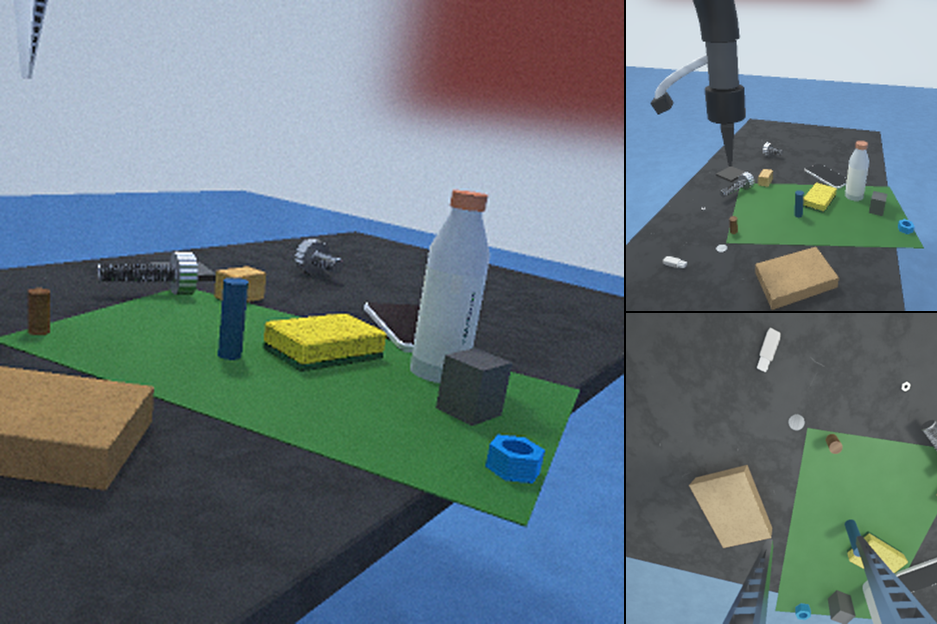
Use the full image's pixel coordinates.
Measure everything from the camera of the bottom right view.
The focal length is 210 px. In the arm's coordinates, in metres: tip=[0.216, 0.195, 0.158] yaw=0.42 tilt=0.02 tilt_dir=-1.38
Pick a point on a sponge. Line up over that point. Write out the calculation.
Sponge: at (883, 550)
Spot straight below the gripper: (802, 440)
Error right in the image ≈ 0.143 m
Error up in the image ≈ -0.209 m
Image right, in the arm's axes = (cos(yaw), sin(yaw)) = (cos(0.42), sin(0.42)) = (0.913, 0.408)
Image up, in the arm's axes = (-sin(yaw), cos(yaw)) = (-0.408, 0.913)
Move = error right * image right + error up * image up = 0.143 * (0.913, 0.408) + (-0.209) * (-0.408, 0.913) = (0.216, -0.132) m
Target = tip + move = (0.216, 0.195) + (0.216, -0.132) = (0.432, 0.063) m
Length of the move = sqrt(0.216^2 + (-0.132)^2) = 0.253 m
Lined up already (within 0.02 m)? 0.253 >= 0.02, so no
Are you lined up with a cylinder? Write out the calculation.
Cylinder: at (833, 443)
Spot straight below the gripper: (802, 440)
Error right in the image ≈ 0.042 m
Error up in the image ≈ 0.005 m
Image right, in the arm's axes = (cos(yaw), sin(yaw)) = (cos(0.42), sin(0.42)) = (0.913, 0.408)
Image up, in the arm's axes = (-sin(yaw), cos(yaw)) = (-0.408, 0.913)
Move = error right * image right + error up * image up = 0.042 * (0.913, 0.408) + 0.005 * (-0.408, 0.913) = (0.036, 0.022) m
Target = tip + move = (0.216, 0.195) + (0.036, 0.022) = (0.252, 0.217) m
Length of the move = sqrt(0.036^2 + 0.022^2) = 0.042 m
Lined up (within 0.02 m)? 0.042 >= 0.02, so no
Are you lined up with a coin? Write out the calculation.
Coin: at (796, 422)
Spot straight below the gripper: (802, 440)
Error right in the image ≈ -0.008 m
Error up in the image ≈ 0.029 m
Image right, in the arm's axes = (cos(yaw), sin(yaw)) = (cos(0.42), sin(0.42)) = (0.913, 0.408)
Image up, in the arm's axes = (-sin(yaw), cos(yaw)) = (-0.408, 0.913)
Move = error right * image right + error up * image up = -0.008 * (0.913, 0.408) + 0.029 * (-0.408, 0.913) = (-0.019, 0.023) m
Target = tip + move = (0.216, 0.195) + (-0.019, 0.023) = (0.197, 0.218) m
Length of the move = sqrt((-0.019)^2 + 0.023^2) = 0.030 m
Lined up (within 0.02 m)? 0.030 >= 0.02, so no
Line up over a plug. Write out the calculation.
Plug: at (769, 348)
Spot straight below the gripper: (802, 440)
Error right in the image ≈ -0.040 m
Error up in the image ≈ 0.124 m
Image right, in the arm's axes = (cos(yaw), sin(yaw)) = (cos(0.42), sin(0.42)) = (0.913, 0.408)
Image up, in the arm's axes = (-sin(yaw), cos(yaw)) = (-0.408, 0.913)
Move = error right * image right + error up * image up = -0.040 * (0.913, 0.408) + 0.124 * (-0.408, 0.913) = (-0.087, 0.097) m
Target = tip + move = (0.216, 0.195) + (-0.087, 0.097) = (0.129, 0.292) m
Length of the move = sqrt((-0.087)^2 + 0.097^2) = 0.130 m
Lined up already (within 0.02 m)? 0.130 >= 0.02, so no
